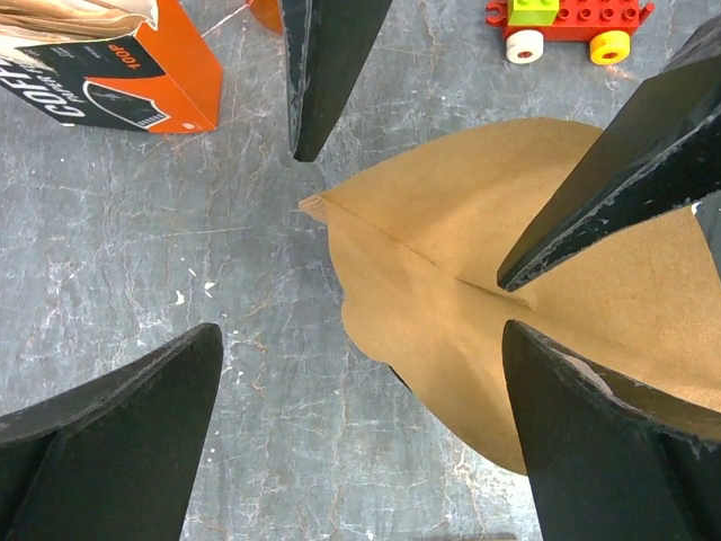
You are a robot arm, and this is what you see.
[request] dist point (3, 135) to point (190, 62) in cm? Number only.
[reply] 19.7
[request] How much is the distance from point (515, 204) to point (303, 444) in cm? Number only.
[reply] 27.7
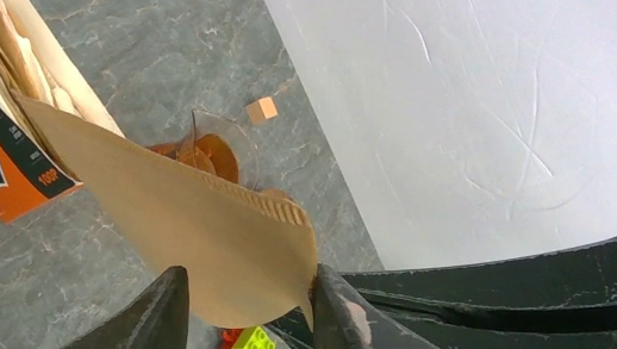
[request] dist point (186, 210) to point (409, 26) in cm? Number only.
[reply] 60.1
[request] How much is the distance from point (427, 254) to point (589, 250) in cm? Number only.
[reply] 65.7
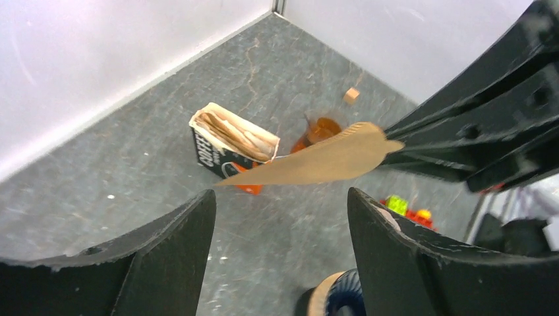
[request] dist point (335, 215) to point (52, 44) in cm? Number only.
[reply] 55.3
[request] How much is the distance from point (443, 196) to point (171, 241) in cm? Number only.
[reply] 63.9
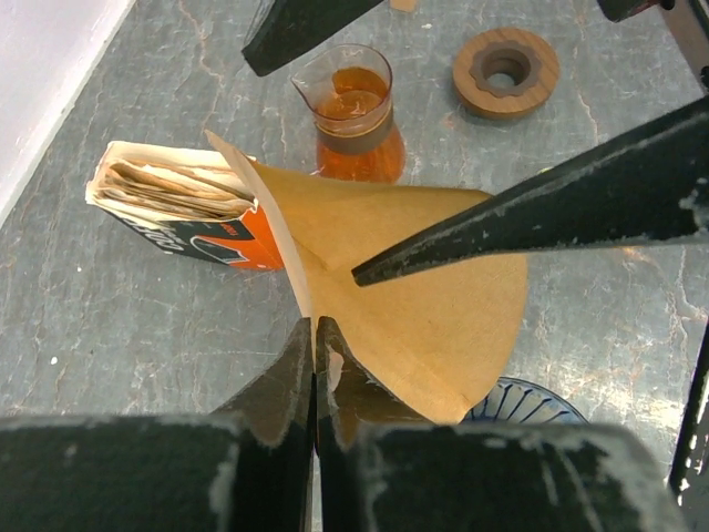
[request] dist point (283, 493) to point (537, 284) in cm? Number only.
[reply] 42.8
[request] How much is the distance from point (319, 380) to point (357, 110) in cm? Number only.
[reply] 34.4
